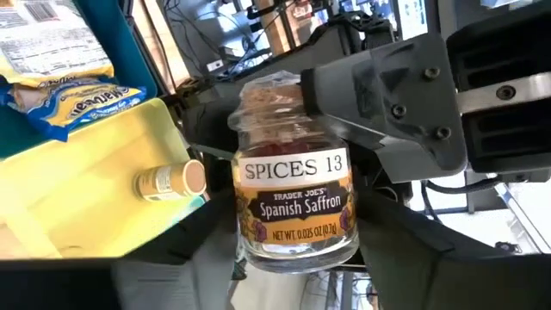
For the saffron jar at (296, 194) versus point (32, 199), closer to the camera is the saffron jar at (296, 194).
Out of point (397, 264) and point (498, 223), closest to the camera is point (397, 264).
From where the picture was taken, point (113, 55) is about 0.45 metres away.
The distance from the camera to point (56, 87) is 0.34 metres.
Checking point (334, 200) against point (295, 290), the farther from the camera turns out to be point (295, 290).
